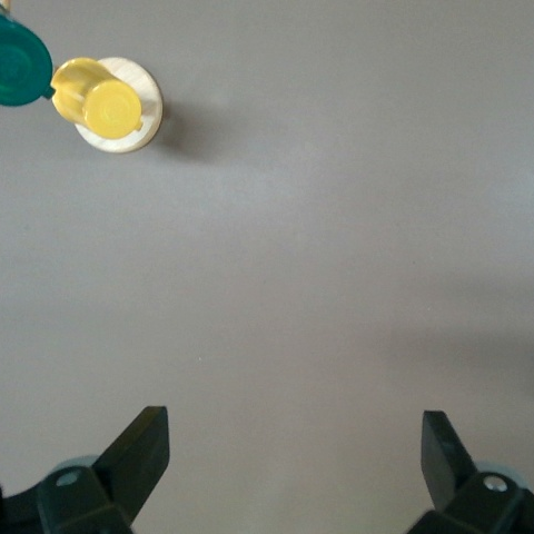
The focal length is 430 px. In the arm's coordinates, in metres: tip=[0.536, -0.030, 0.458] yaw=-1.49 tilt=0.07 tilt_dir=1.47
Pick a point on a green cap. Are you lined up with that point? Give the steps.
Green cap: at (6, 61)
Going straight down, the gripper lands at: (339, 290)
Error right in the picture ≈ -0.250 m
Error up in the picture ≈ 0.220 m
Picture right, in the arm's axes = (cos(yaw), sin(yaw)) = (cos(-1.49), sin(-1.49)) = (0.081, -0.997)
Picture up, in the arm's axes = (-sin(yaw), cos(yaw)) = (0.997, 0.081)
Move = error right · picture right + error up · picture up = -0.250 · (0.081, -0.997) + 0.220 · (0.997, 0.081) = (0.199, 0.267) m
New position = tip + move = (0.536, -0.030) + (0.199, 0.267) = (0.735, 0.237) m
Length of the move = √(0.199² + 0.267²) = 0.333 m
Lined up (within 0.02 m)? 0.333 ≥ 0.02, so no
